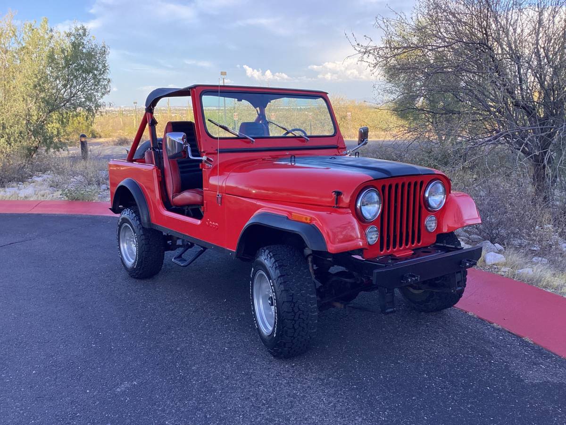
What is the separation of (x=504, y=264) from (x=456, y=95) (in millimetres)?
3226

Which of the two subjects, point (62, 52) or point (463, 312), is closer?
point (463, 312)

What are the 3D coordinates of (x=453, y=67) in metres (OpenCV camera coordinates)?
(2.60, -2.20, 6.96)

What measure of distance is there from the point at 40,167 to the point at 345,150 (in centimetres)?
1064

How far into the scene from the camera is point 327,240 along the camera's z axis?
2797mm

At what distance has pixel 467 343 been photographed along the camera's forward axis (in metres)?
3.51

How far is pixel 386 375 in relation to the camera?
307cm

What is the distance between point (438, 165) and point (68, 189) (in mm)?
7788

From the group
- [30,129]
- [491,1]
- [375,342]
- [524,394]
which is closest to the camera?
[524,394]

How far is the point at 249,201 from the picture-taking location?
3.46m

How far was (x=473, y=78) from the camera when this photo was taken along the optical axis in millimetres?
6930

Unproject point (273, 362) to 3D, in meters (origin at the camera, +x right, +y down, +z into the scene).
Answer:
(-0.07, 1.07, 3.27)

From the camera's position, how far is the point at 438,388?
2.91 m

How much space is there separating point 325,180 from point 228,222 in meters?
0.98

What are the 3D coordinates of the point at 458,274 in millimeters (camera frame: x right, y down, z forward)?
(1260, 445, 3279)

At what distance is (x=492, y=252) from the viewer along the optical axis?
214 inches

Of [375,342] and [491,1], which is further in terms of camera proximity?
[491,1]

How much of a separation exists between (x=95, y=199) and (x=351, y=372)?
322 inches

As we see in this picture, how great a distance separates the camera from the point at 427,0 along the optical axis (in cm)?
706

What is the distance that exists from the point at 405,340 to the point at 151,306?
2321mm

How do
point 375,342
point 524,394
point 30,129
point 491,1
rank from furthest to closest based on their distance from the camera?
point 30,129 → point 491,1 → point 375,342 → point 524,394

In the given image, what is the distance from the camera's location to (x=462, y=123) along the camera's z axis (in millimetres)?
6938
